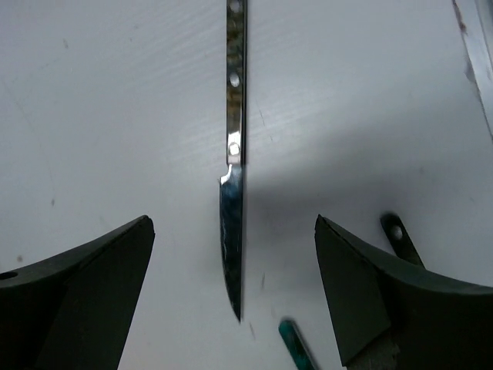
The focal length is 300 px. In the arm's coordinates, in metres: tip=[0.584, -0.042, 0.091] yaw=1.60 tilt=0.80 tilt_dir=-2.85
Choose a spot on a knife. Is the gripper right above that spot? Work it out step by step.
Knife: pixel (232, 181)
Spot straight below the gripper: (265, 199)
Offset right in the picture: about -0.024 m
Offset up in the picture: about 0.013 m
Picture right, in the arm's axes = (cos(yaw), sin(yaw)) = (cos(1.60), sin(1.60)) = (-0.029, 1.000)
Picture up, in the arm's axes = (-sin(yaw), cos(yaw)) = (-1.000, -0.029)
Move = offset right * picture right + offset up * picture up = -0.024 * (-0.029, 1.000) + 0.013 * (-1.000, -0.029) = (-0.012, -0.024) m
New position = tip + move = (0.584, -0.042) + (-0.012, -0.024) = (0.572, -0.066) m
Length of the move = sqrt((-0.012)^2 + (-0.024)^2) = 0.027 m
Lined up (within 0.02 m)? 0.027 >= 0.02, so no
